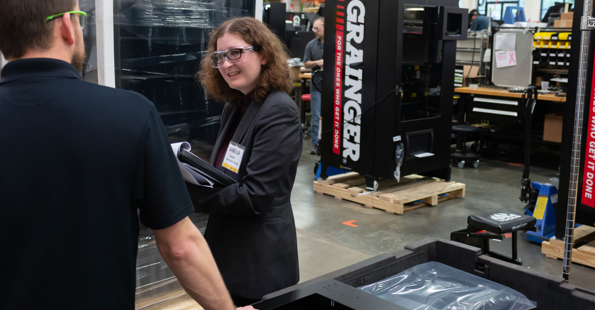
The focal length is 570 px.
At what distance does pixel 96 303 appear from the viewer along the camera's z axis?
1051 millimetres

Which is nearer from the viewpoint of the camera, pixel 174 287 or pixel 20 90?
pixel 20 90

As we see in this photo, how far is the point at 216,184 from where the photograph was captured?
1.75 m

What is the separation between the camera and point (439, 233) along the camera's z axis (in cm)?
448

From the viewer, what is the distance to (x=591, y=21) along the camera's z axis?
1790mm

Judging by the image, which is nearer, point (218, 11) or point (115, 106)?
point (115, 106)

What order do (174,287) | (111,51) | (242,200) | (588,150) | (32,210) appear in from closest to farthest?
(32,210) < (242,200) < (111,51) < (174,287) < (588,150)

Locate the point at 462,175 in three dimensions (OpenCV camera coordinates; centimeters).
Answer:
(189, 24, 646)

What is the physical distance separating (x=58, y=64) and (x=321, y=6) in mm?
7922

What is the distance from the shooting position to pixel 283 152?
1.76 metres

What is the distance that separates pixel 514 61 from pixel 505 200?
236 cm

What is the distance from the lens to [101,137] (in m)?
0.98

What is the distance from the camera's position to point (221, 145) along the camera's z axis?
201 centimetres

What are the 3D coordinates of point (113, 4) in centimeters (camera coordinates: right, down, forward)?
(-78, -64, 244)

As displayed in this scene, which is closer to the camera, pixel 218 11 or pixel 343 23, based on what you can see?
pixel 218 11

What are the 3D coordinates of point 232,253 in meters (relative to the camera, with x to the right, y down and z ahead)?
(-0.21, 0.32, 1.84)

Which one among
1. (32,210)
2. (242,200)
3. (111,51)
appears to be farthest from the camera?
(111,51)

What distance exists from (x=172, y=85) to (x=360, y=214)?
2.68 m

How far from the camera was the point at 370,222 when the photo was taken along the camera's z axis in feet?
15.8

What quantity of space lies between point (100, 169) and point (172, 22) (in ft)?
5.98

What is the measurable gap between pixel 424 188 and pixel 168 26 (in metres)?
3.38

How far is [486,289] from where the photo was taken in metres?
1.58

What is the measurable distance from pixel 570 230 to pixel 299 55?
7.89 metres
